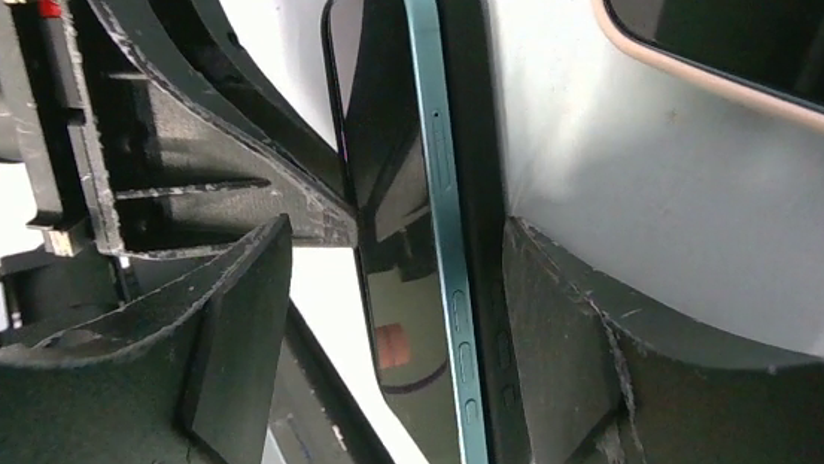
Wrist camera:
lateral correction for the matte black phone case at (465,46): 1.7 cm right.
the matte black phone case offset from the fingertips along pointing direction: 2.9 cm.
